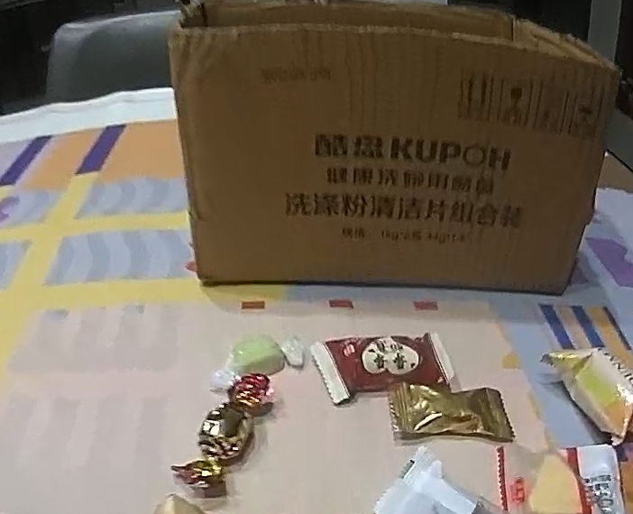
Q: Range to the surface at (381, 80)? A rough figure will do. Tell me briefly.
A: The surface at (381, 80) sits about 258 millimetres away.
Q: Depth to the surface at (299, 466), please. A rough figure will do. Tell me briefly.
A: Estimated at 221 millimetres.
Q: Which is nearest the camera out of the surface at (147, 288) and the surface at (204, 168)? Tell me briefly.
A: the surface at (204, 168)
